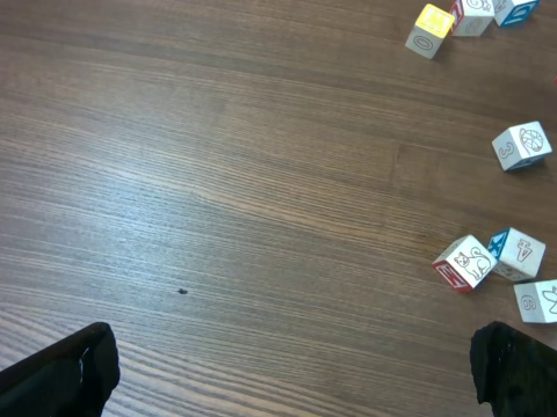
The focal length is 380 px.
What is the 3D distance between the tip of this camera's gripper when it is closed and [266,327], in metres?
0.210

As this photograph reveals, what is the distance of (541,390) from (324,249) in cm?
24.2

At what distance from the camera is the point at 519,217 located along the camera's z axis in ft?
1.041

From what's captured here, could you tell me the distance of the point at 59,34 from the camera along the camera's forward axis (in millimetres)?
373

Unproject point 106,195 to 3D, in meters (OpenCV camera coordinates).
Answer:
(-0.145, -0.011, 0.327)

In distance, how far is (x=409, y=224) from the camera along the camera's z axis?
317mm

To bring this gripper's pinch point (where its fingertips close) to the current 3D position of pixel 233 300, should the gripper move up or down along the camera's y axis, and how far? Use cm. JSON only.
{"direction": "down", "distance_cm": 3.9}

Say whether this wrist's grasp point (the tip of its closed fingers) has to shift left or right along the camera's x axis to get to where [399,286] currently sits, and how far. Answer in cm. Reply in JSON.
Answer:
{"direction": "right", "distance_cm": 9.5}

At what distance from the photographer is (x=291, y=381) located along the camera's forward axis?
11.20 inches

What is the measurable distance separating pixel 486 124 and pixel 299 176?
0.185 meters

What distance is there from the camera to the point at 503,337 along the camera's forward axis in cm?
8.4

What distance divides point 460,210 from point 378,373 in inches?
6.06

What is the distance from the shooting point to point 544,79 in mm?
356

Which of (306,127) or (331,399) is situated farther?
(306,127)

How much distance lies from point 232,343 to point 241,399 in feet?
0.133

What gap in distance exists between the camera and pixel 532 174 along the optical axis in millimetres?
328

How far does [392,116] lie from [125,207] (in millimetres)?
250

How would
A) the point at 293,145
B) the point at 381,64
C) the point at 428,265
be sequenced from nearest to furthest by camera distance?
the point at 428,265 → the point at 293,145 → the point at 381,64

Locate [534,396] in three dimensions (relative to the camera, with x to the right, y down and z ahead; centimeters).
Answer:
(5.2, 3.8, 7.2)

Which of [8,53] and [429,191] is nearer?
[429,191]

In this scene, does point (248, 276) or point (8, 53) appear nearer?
point (248, 276)

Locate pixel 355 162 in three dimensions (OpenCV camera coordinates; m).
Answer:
(0.069, -0.041, 0.333)

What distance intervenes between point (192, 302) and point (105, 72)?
0.231 meters

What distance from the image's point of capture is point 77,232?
12.55 inches

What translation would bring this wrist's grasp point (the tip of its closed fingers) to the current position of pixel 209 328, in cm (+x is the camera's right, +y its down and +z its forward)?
(-5.8, 5.9, 20.1)

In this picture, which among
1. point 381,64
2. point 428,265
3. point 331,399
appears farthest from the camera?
point 381,64

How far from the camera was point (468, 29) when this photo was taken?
14.16 inches
